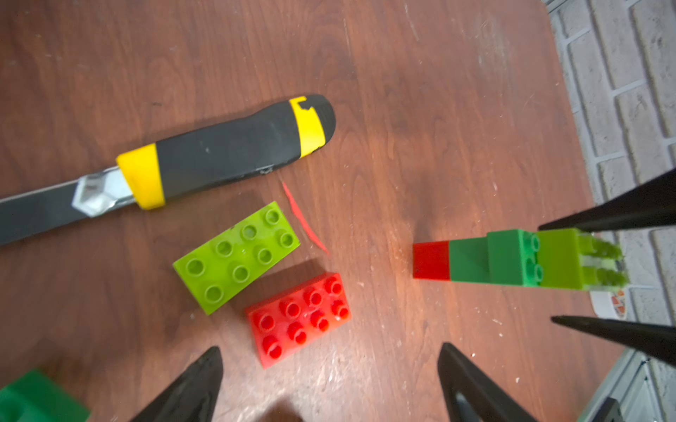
Q: Robot, how far forward along the tool axis is the black-and-yellow utility knife @ (231, 151) from your fingertips (millimetres)? Reply in plain English.
A: That'd be 83 mm.
Q: find the forward offset of the green square @ (221, 267) from the fingertips along the gripper's axis
(in millimetres) Reply in plain English.
A: Still 43 mm.
Q: In the image seen by the wrist camera, must the arm shift upward or downward to aim at the black-and-yellow utility knife @ (231, 151)? Reply in plain English.
A: Shift up, then it points at the black-and-yellow utility knife @ (231, 151).
Q: Estimate how far the green square @ (221, 267) sits to the left or right of the gripper tips. (in millimetres) Reply in plain English.
A: It comes to 61 mm to the left.
Q: Right or left: which way to slide the gripper toward the black-and-yellow utility knife @ (231, 151)? Reply in plain English.
A: Left.
Q: In the gripper's frame of reference, is the green square @ (221, 267) up or down from the jaws' axis, and how much (millimetres)? Reply in plain English.
A: 6 mm up in the tool frame.
